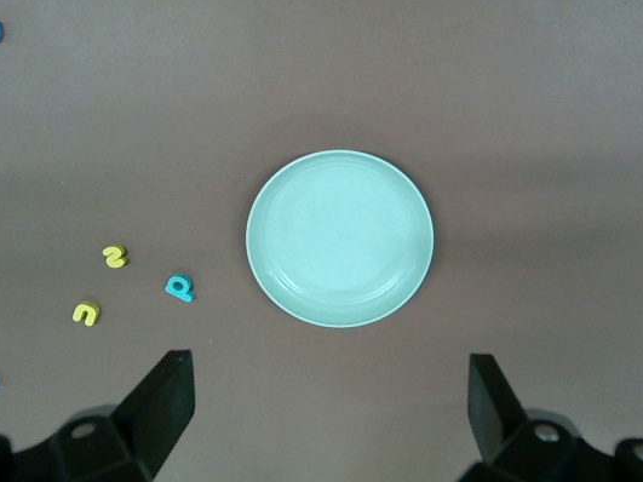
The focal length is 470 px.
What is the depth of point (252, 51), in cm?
47.0
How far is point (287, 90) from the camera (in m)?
0.480
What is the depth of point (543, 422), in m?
0.108
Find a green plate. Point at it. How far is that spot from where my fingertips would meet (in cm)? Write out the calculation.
Where the fingertips would meet: pixel (335, 363), depth ~ 16.4 cm
Green plate: pixel (340, 239), depth ~ 51.8 cm
Forward = object depth - fingertip depth = 51.8 - 16.4 = 35.4 cm
Right of the fingertips ~ -1.7 cm
Down from the fingertips ~ -0.9 cm
Total distance = sqrt(forward**2 + right**2 + down**2) = sqrt(35.4**2 + (-1.7)**2 + (-0.9)**2) = 35.5 cm
